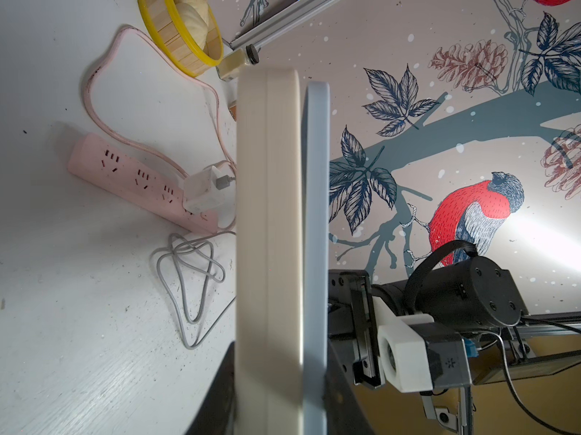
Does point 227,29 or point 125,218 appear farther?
point 227,29

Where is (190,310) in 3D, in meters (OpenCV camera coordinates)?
(-0.156, 0.134, 0.370)

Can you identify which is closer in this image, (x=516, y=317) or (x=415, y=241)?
(x=516, y=317)

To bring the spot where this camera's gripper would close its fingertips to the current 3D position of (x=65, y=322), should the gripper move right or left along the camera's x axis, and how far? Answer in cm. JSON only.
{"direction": "left", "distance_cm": 21.1}

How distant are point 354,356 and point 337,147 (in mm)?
670

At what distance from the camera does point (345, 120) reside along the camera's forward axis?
0.779m

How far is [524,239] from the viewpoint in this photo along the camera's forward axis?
0.732 m

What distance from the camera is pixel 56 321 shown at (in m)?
0.216

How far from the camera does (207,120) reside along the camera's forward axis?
0.529m

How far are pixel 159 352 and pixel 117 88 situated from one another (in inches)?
13.69

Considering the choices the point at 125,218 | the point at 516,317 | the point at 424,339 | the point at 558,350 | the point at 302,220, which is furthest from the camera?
the point at 558,350

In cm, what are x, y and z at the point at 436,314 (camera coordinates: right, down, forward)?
(14.5, 9.0, 25.9)

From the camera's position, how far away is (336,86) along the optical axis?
0.763 meters

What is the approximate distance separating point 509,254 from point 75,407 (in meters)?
0.983

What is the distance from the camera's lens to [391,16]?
0.686 meters

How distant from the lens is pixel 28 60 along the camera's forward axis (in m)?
0.234

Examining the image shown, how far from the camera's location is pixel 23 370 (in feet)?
0.622

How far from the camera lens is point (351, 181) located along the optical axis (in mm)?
821

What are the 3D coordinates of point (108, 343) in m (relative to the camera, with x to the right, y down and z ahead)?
(-0.198, 0.128, 0.253)

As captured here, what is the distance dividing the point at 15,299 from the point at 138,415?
0.573 feet

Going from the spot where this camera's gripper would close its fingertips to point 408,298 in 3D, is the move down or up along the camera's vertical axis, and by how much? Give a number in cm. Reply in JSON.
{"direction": "down", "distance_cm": 3.4}

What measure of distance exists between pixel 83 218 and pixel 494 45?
933 millimetres

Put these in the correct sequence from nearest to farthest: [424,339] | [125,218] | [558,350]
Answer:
[424,339]
[125,218]
[558,350]

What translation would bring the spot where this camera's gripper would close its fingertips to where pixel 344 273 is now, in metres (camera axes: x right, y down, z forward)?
(0.062, 0.006, 0.164)

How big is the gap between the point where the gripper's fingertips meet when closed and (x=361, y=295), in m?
0.169

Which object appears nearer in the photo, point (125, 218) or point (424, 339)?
point (424, 339)

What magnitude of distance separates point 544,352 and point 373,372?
0.879 m
